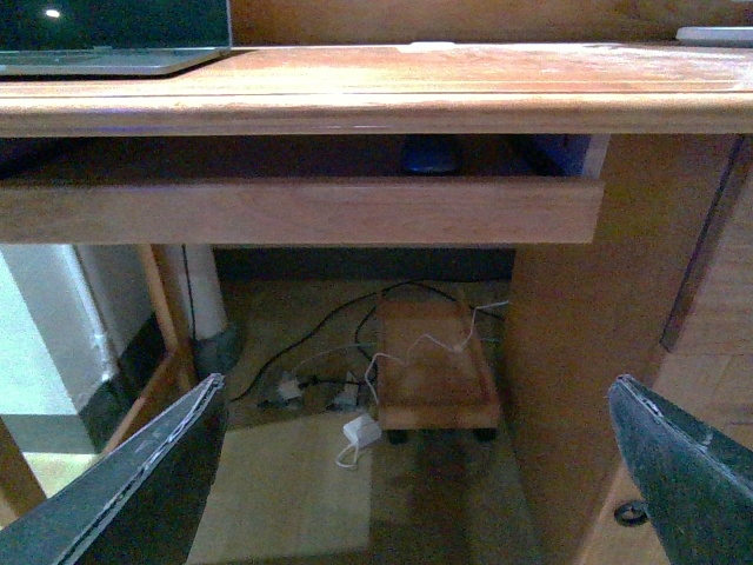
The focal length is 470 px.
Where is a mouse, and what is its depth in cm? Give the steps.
Location: (432, 153)
Opposite edges: (401, 155), (458, 155)
Span in the image = 458 - 401 = 57 px
True span: about 4.4 cm
Distance from the camera = focal length * true span / span in the image = 470 * 4.4 / 57 = 36.3 cm
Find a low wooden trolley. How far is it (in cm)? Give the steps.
Location: (430, 365)
Opposite edges: (375, 358), (486, 357)
Span in the image = sqrt((486 - 375)^2 + (358 - 357)^2) = 111 px
True span: about 24.6 cm
Distance from the camera = focal length * true span / span in the image = 470 * 24.6 / 111 = 104.2 cm
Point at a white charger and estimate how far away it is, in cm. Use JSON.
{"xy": [362, 430], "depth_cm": 98.5}
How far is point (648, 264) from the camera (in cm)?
45.6
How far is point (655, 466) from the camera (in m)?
0.09
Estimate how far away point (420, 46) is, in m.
0.64
